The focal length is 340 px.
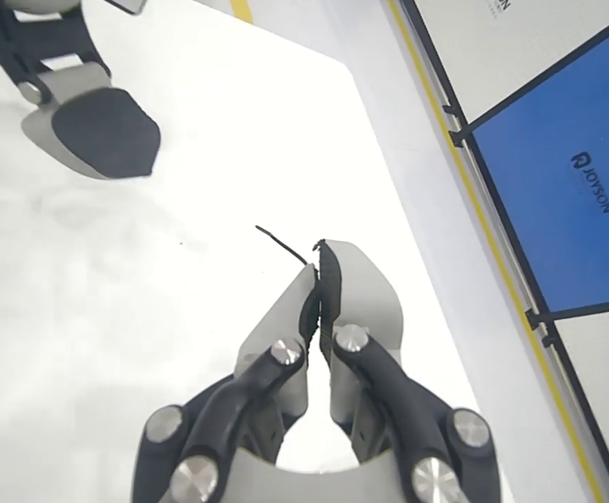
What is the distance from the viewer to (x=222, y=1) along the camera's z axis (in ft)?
4.822

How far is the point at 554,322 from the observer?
1884mm

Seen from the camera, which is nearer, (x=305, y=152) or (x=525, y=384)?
(x=305, y=152)

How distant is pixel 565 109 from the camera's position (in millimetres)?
1793

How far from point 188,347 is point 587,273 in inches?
91.36

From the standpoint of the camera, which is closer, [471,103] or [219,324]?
[219,324]

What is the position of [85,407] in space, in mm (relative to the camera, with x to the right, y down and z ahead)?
(-159, 116, 233)

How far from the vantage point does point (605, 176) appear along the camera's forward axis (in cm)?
166.1

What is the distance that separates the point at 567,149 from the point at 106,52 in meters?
2.342

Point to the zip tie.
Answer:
(282, 245)

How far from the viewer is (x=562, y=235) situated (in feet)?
6.013

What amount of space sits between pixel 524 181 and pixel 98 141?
2.448 m

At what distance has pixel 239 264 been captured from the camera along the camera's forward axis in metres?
0.344

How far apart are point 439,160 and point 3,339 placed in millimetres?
2193

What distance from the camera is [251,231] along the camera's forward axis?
0.366m

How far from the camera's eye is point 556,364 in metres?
1.892

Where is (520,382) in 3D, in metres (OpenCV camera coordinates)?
(1.254, 0.748, 1.659)

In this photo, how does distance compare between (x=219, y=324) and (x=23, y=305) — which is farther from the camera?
(x=219, y=324)
